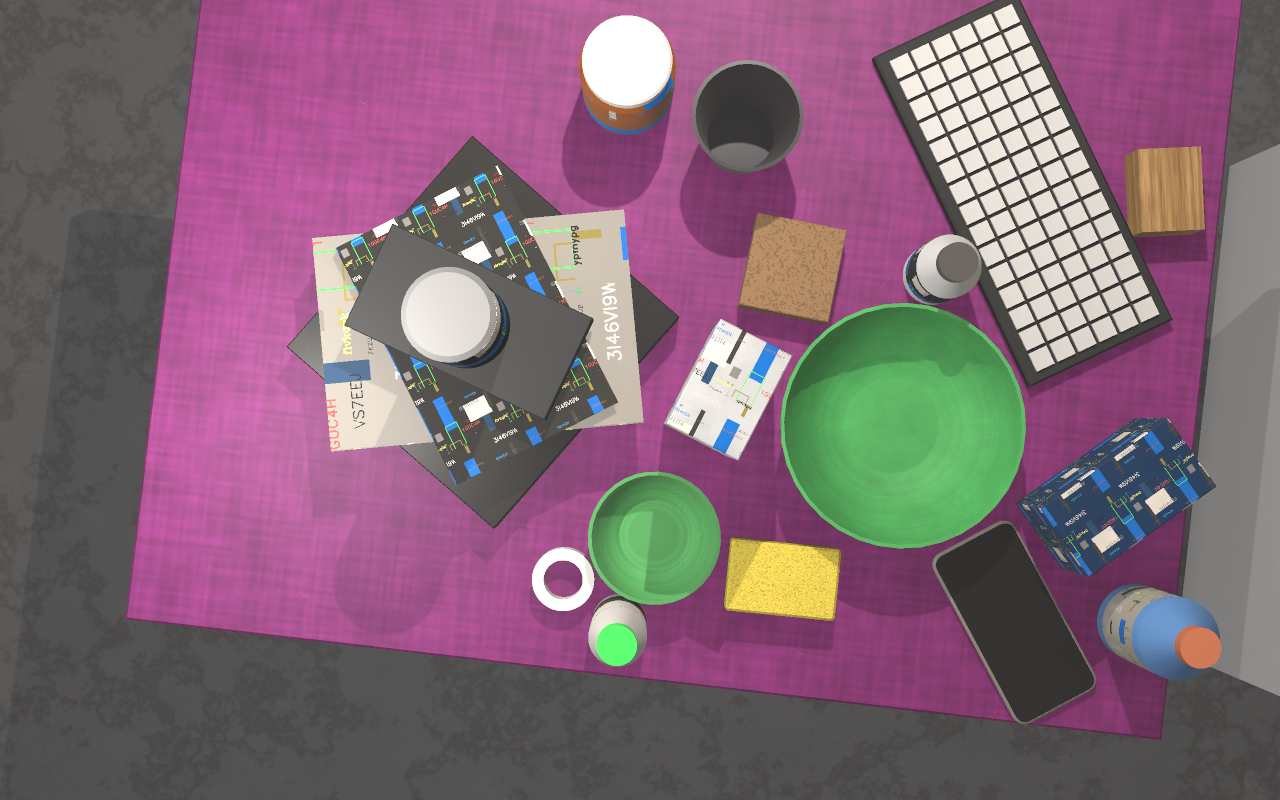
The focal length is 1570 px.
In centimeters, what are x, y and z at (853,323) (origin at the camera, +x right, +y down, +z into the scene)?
(17.1, -6.1, 125.7)

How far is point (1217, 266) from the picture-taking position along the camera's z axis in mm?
2114

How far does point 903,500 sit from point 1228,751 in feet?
3.499

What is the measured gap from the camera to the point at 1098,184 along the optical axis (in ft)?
4.242

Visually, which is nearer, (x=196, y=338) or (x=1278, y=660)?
(x=196, y=338)

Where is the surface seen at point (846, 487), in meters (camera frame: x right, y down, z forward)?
(0.169, 0.072, 1.289)

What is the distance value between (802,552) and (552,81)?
440 millimetres

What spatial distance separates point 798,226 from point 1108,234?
0.839ft

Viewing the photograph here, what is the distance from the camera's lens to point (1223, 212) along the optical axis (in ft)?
6.938

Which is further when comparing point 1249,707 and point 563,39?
point 1249,707

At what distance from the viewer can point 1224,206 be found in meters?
2.115

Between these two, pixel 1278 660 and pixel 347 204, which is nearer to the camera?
pixel 347 204

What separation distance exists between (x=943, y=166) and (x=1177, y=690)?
1105 mm

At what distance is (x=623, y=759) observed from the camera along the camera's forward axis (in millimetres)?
2103

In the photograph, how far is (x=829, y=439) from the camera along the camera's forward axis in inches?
51.06

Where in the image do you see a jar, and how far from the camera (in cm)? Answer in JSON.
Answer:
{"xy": [627, 74], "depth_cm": 119.7}

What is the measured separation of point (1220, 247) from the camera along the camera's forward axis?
2114 mm

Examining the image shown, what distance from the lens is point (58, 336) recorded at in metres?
2.112
